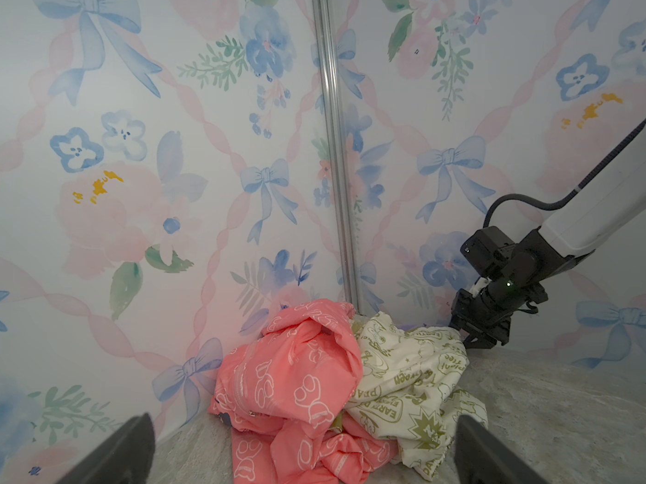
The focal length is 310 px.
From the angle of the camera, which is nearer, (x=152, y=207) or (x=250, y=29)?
(x=152, y=207)

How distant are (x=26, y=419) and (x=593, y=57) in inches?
38.38

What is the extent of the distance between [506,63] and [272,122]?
1.529 ft

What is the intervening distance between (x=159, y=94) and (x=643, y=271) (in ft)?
2.831

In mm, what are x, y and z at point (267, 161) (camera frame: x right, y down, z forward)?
(-130, -170, 707)

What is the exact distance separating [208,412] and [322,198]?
1.808 feet

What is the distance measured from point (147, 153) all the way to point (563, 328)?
2.748ft

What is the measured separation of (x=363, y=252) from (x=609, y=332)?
527 mm

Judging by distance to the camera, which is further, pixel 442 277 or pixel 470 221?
pixel 442 277

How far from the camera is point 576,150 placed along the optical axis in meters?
0.568

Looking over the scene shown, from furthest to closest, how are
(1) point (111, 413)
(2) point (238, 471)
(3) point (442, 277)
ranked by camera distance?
1. (3) point (442, 277)
2. (1) point (111, 413)
3. (2) point (238, 471)

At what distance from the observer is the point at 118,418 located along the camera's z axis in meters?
0.471

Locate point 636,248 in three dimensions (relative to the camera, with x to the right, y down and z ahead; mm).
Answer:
(517, 11, 553)

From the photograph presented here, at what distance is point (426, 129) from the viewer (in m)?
0.719

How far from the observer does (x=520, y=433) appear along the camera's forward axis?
17.72 inches

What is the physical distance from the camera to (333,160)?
87.0 centimetres

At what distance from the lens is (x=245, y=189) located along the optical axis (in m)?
0.662

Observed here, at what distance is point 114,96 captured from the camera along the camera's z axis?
47.0 centimetres

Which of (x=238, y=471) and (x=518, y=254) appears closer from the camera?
(x=238, y=471)

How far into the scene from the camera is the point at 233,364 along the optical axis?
0.533 meters

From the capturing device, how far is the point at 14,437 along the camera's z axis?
1.232 ft

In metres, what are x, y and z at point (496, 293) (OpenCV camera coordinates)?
(0.288, 0.081, 0.537)

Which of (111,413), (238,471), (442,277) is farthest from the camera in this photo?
(442,277)
